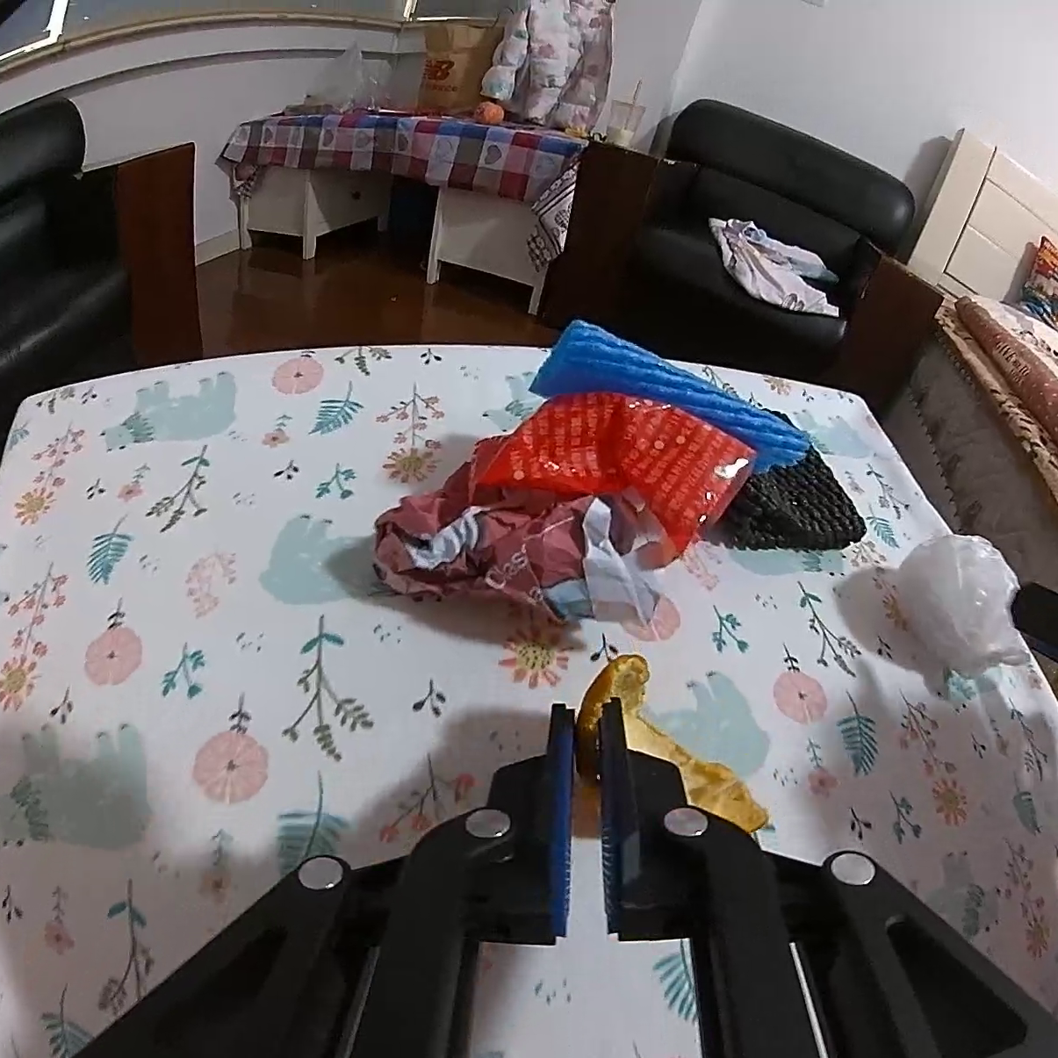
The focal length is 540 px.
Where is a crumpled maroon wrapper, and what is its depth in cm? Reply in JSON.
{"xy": [495, 563], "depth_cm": 13.9}
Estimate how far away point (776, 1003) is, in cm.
4.4
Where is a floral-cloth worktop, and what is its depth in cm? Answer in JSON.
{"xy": [144, 545], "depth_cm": 14.3}
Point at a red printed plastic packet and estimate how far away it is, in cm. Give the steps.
Position in the image: (627, 457)
Edges: (520, 425), (731, 496)
Apparent span = sqrt((731 - 520)^2 + (496 - 425)^2) = 223 px
Real span ≈ 6.2 cm
Distance = focal length * real span / apparent span = 540 * 6.2 / 223 = 15.0 cm
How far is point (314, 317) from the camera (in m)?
1.179
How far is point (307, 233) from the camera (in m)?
1.365
